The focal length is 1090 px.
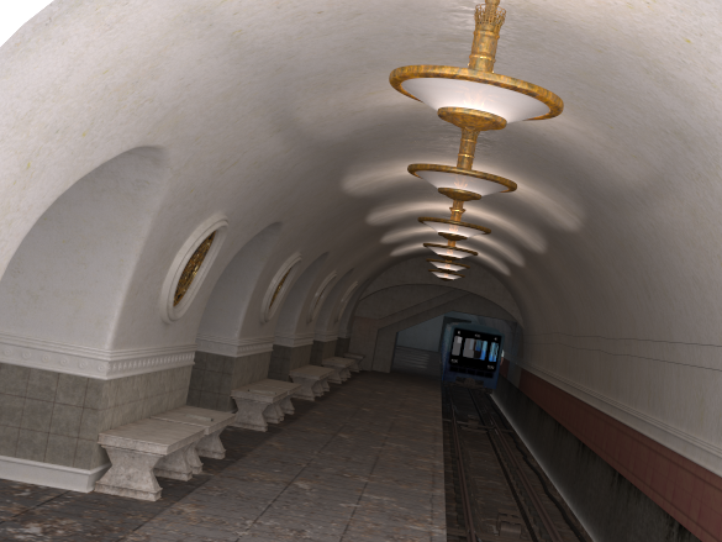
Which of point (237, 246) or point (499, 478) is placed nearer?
point (237, 246)

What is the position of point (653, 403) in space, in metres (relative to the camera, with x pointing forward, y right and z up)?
(13.43, 3.67, -1.65)

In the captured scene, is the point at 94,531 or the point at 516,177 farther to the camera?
the point at 516,177

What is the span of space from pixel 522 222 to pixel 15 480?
416 inches

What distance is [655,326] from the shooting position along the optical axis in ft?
42.7

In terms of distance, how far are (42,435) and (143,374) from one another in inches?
55.8

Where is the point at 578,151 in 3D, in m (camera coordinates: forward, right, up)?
(10.63, 2.12, 1.17)

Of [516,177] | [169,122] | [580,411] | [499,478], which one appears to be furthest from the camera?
[499,478]

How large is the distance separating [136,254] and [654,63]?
15.3ft

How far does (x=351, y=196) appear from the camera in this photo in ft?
52.0

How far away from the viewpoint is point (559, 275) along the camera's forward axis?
65.5ft

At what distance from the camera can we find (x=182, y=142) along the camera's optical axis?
8.43 metres

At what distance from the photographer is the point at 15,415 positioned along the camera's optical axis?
9.59m

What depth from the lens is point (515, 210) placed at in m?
17.2

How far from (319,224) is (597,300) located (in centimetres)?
452

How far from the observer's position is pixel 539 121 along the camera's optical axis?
10208 millimetres

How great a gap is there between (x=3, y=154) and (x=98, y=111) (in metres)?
0.80

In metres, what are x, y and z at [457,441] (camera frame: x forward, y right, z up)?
(26.05, 2.30, -4.09)

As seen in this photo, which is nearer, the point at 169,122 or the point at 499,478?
the point at 169,122

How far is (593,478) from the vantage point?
17.7 metres

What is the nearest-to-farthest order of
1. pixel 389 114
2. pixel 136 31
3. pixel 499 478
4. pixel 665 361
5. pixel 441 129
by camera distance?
pixel 136 31 → pixel 389 114 → pixel 441 129 → pixel 665 361 → pixel 499 478

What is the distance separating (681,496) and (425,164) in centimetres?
468

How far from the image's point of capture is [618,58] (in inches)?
286
